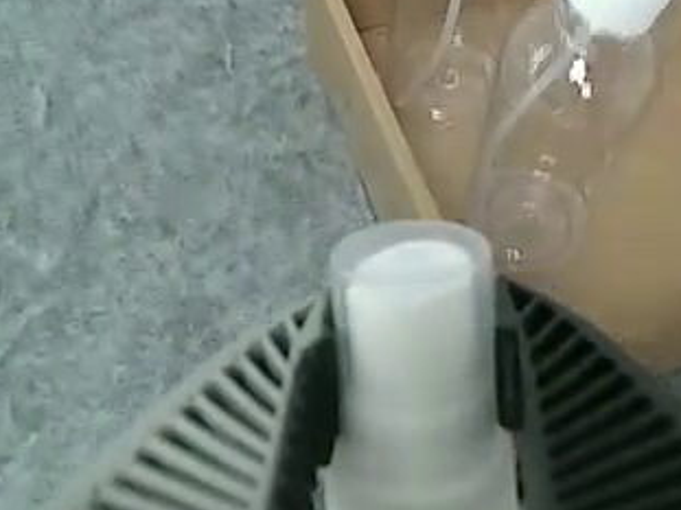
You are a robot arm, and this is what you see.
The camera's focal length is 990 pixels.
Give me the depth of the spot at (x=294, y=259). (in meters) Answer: Measured from the camera, the spot at (x=294, y=259) is 0.338 m away.
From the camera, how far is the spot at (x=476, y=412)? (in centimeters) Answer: The z-distance from the camera to the spot at (x=476, y=412) is 12.8 cm.
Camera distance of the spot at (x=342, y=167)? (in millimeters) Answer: In this image, the depth of the spot at (x=342, y=167) is roughly 352 mm.
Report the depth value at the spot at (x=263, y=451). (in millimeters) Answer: Looking through the camera, the spot at (x=263, y=451) is about 100 mm away.
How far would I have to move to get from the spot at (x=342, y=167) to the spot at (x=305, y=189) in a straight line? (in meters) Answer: From the spot at (x=342, y=167) to the spot at (x=305, y=189) it is 0.016 m.
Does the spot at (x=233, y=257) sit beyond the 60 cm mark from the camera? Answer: Nope.
